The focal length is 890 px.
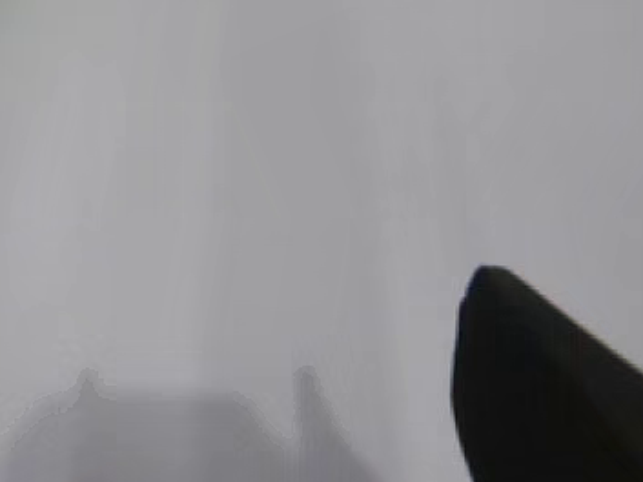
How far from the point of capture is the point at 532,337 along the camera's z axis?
3.89 inches

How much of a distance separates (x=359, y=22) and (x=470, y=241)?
102 mm

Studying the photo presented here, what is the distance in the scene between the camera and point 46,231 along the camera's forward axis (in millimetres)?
288

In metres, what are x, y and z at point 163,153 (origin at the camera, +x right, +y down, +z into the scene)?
(-0.055, -0.030, 0.307)

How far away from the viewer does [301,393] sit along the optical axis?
0.880 ft

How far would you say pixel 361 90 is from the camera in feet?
1.075

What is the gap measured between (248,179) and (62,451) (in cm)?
10.6

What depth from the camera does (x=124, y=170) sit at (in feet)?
0.992

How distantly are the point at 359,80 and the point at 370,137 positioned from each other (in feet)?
0.086

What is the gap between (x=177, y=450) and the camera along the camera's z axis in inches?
10.11

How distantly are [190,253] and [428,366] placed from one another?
8.2 centimetres

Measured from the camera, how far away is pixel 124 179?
0.300 metres

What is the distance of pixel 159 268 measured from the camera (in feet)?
0.933

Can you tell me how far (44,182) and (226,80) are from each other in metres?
0.077

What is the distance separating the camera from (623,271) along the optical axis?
298 mm

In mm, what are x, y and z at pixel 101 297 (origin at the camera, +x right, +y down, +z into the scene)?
(-69, 18, 278)

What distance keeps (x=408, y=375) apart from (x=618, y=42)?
0.163 m

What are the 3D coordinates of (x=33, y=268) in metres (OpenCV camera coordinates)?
(-0.092, 0.009, 0.280)
